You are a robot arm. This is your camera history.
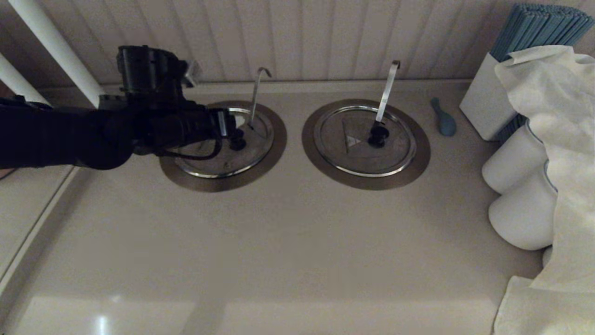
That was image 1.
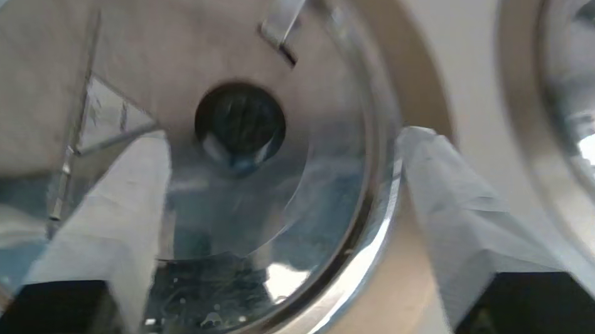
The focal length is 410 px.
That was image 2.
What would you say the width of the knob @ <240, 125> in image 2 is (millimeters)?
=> about 43 millimeters
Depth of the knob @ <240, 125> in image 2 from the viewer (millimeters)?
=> about 196 millimeters
